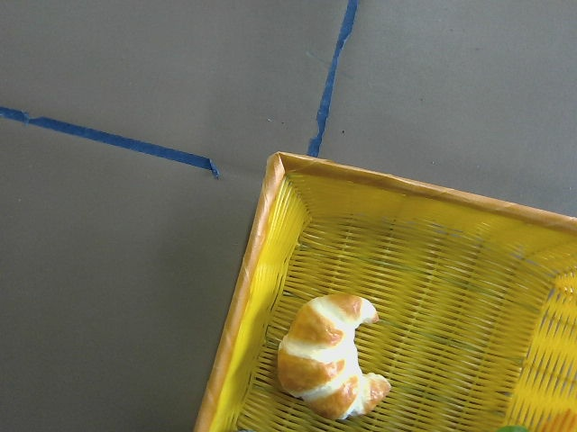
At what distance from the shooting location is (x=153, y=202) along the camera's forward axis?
1.252 feet

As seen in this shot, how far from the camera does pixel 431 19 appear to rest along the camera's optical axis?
0.37 metres

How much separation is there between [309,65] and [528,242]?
23.5 centimetres

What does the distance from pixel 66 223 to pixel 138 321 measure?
0.373 feet

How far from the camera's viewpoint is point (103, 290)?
0.38 m

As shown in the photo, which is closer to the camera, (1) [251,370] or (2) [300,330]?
(2) [300,330]

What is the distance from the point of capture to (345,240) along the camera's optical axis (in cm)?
35.8

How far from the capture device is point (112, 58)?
1.272 feet

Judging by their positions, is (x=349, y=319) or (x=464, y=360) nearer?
(x=349, y=319)

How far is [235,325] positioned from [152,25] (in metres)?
0.28

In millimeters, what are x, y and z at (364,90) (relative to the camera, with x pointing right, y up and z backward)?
(67, 111, -370)

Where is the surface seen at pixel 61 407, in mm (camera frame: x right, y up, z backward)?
(-210, -178, -383)

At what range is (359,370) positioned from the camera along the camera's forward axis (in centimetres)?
33.2

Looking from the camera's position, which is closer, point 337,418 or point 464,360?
point 337,418

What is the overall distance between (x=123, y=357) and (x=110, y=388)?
3.1 centimetres

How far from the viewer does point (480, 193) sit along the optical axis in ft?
1.18

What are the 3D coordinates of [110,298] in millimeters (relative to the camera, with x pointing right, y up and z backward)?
(-164, -77, -382)

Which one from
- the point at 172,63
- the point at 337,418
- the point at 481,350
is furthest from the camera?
the point at 172,63

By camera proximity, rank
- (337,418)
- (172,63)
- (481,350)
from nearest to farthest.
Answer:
1. (337,418)
2. (481,350)
3. (172,63)

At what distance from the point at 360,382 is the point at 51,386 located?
283 mm

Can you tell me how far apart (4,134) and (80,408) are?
0.27 m

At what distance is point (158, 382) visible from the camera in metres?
0.38

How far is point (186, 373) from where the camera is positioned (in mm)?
375
